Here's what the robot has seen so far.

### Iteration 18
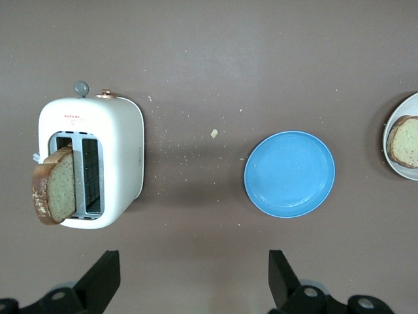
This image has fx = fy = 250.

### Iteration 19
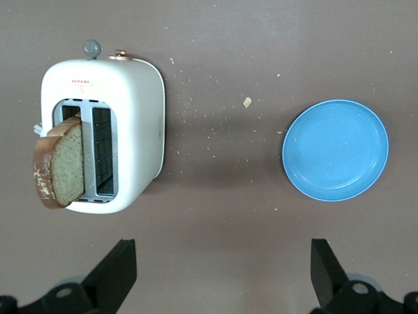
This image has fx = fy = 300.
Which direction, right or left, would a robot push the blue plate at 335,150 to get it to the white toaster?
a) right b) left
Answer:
b
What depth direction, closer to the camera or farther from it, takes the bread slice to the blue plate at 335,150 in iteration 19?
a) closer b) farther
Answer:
b
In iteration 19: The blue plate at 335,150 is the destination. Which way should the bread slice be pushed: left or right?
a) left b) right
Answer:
b
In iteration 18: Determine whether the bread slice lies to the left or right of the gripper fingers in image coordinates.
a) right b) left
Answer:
b
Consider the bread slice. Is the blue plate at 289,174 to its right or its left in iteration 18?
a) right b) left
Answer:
a
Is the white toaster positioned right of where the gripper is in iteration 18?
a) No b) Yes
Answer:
a
